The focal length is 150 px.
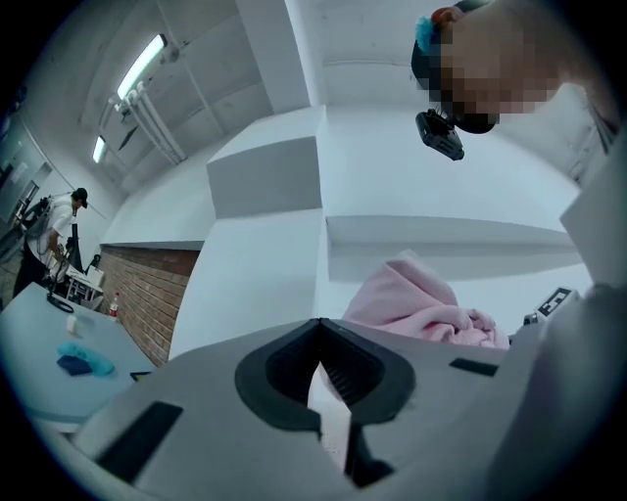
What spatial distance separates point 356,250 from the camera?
528mm

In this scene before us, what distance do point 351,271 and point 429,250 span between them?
0.31 meters

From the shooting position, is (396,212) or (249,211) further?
(249,211)

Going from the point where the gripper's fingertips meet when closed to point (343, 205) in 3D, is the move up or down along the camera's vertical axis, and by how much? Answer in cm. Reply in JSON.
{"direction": "up", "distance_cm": 17.8}

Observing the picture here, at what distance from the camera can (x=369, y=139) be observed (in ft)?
2.07

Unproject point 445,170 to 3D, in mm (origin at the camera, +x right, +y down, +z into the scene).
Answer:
(521, -311, 443)

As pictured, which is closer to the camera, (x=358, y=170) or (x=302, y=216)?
(x=302, y=216)

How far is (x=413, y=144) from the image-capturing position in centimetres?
56.6

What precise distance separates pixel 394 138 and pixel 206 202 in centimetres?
106.6

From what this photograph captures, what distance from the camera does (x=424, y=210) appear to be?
14.62 inches

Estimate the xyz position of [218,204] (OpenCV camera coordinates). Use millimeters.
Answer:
(-347, -156, 462)

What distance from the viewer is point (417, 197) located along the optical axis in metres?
0.40

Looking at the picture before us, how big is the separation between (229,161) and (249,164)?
80 mm

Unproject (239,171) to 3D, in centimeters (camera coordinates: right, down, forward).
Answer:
(-24.1, -24.0, 40.6)

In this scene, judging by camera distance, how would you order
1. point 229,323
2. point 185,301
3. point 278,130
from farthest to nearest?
1. point 278,130
2. point 185,301
3. point 229,323

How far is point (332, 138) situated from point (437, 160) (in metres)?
0.53

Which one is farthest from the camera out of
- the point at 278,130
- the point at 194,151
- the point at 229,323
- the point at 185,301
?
the point at 194,151

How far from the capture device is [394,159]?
0.52 m

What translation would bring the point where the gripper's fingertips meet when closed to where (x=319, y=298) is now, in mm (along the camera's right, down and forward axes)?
(1, 66, 220)

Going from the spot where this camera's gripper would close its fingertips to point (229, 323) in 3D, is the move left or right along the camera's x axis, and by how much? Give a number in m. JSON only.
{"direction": "left", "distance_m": 0.201}

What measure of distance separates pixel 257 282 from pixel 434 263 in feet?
1.87

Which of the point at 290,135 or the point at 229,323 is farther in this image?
the point at 290,135

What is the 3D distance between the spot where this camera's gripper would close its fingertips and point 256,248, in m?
0.32

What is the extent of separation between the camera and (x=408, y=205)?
0.39 m

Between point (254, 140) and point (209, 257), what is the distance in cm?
41.4

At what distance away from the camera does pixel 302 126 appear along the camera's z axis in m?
0.40

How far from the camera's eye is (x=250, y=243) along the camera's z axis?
388 mm
